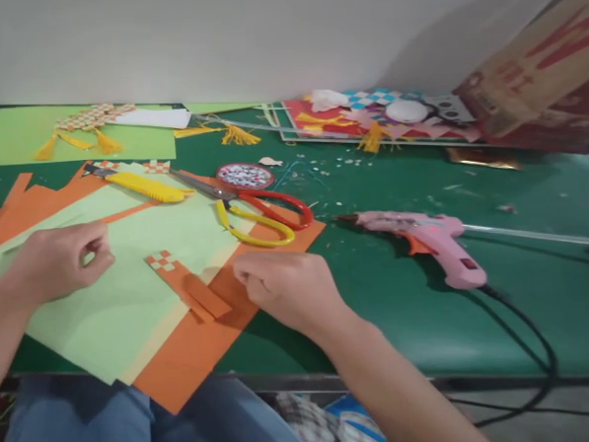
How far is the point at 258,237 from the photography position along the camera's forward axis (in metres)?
0.37

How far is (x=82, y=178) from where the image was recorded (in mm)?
360

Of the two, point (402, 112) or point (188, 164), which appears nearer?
point (188, 164)

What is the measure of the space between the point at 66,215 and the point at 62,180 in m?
0.08

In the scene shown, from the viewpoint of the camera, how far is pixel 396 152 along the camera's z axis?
584 mm

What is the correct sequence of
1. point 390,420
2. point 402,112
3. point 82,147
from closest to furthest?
point 390,420 < point 82,147 < point 402,112

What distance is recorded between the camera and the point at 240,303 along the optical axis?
301 mm

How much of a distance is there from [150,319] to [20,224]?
0.21 meters

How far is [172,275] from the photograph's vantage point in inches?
11.86

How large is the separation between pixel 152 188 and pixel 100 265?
0.551ft

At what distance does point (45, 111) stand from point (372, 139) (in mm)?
545

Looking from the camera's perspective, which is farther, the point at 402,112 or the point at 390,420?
the point at 402,112

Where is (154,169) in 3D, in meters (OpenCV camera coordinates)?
(-0.183, -0.097, 0.412)

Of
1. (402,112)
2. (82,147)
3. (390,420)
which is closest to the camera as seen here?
(390,420)

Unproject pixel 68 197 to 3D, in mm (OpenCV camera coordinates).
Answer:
(-269, -40, 332)

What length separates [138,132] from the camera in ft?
1.53

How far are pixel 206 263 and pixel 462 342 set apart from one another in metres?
0.24

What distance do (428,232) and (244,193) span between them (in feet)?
0.64

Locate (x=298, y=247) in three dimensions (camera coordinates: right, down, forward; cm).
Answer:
(0.2, 3.7, 37.8)

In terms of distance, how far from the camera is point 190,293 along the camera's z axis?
0.956ft

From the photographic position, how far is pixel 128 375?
0.736 ft

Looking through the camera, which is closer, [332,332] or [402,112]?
[332,332]

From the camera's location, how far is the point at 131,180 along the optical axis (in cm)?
37.5
